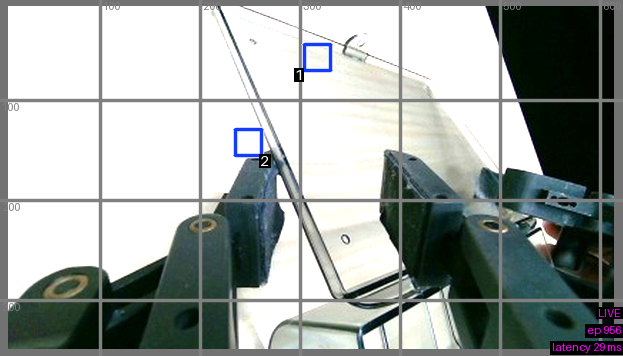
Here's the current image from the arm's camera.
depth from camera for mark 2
0.123 metres
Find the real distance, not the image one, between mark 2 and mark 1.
0.070 metres
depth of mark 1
0.164 metres
